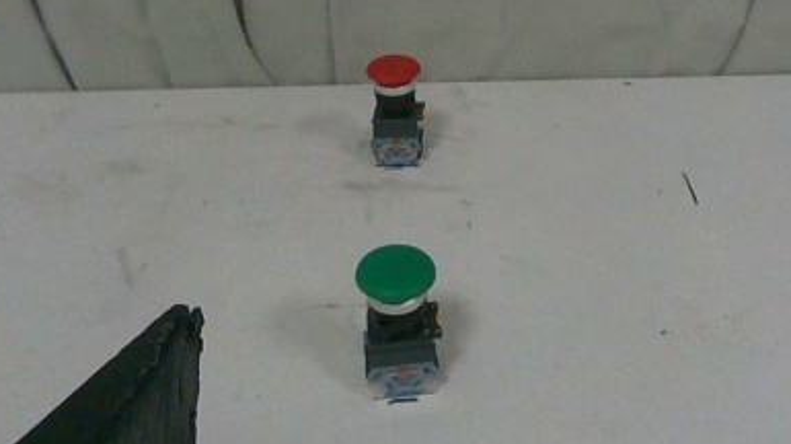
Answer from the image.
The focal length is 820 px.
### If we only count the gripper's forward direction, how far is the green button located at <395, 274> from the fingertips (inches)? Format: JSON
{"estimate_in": 8.7}

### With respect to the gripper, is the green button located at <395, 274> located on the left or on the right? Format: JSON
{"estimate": "left"}

